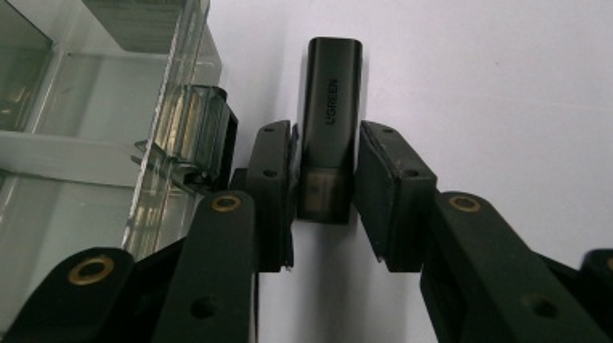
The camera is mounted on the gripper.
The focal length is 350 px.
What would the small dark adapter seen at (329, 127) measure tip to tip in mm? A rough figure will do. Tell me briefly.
Roughly 55 millimeters at its longest.
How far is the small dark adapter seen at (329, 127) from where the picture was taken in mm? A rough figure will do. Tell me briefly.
About 101 millimeters from the camera.
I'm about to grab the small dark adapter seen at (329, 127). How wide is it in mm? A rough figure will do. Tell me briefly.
17 millimeters, roughly.
